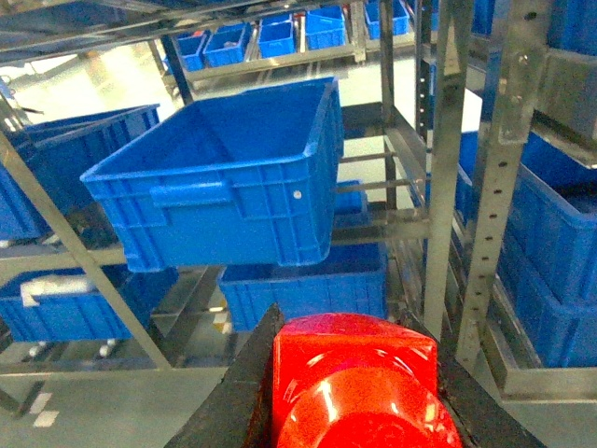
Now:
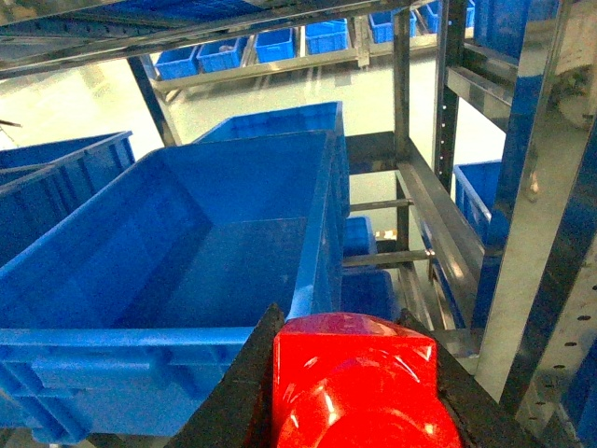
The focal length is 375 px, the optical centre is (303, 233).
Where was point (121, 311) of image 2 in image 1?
hidden
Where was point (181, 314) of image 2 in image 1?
hidden
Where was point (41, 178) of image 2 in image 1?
[99, 129]
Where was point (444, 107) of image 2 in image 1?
[422, 80]
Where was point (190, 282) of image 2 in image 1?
hidden
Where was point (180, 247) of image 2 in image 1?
hidden
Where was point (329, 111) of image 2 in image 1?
[327, 80]
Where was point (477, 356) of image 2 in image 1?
[426, 220]
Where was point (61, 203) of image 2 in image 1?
[110, 152]
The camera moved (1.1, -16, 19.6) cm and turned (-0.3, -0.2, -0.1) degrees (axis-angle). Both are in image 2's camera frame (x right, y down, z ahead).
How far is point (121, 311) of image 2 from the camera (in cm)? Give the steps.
In image 1: hidden, so can't triangulate
Depth ≈ 53.6 cm
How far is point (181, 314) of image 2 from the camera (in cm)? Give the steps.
In image 1: hidden, so can't triangulate
Depth ≈ 53.3 cm
